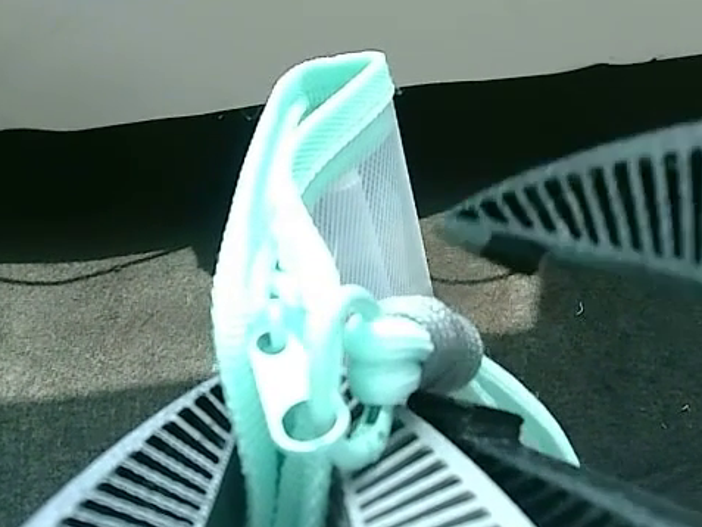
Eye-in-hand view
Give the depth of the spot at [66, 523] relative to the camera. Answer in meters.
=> 0.083
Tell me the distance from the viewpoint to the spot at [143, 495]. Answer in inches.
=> 3.4
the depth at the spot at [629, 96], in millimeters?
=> 415
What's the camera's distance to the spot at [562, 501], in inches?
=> 3.6
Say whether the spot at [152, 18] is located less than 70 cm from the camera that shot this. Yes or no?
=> yes
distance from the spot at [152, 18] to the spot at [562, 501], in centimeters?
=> 36.4
